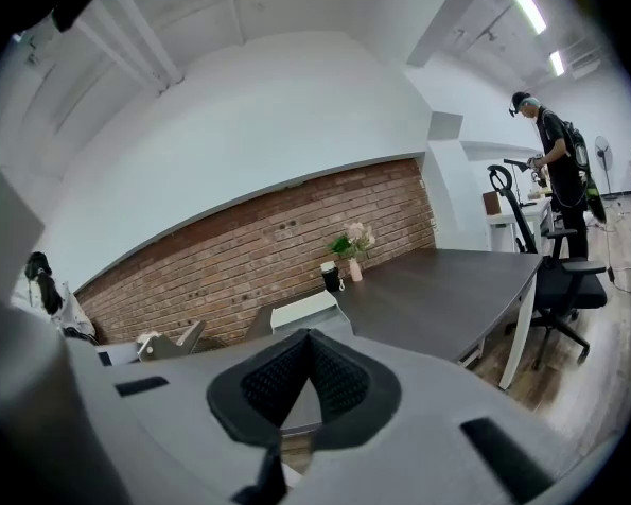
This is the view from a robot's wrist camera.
The 3D distance between the point at (x=419, y=147) and the point at (x=385, y=313) comes to 114.1 cm.
The point at (x=198, y=231) is farther from the camera than the point at (x=416, y=332) by 56.6 cm.
The distance between the lens and the point at (x=274, y=175) is 82.3 cm.
Of the point at (x=385, y=313) and the point at (x=274, y=185), the more remote from the camera is the point at (x=274, y=185).
The camera sees the point at (x=248, y=177) at a depth of 80.8 cm.
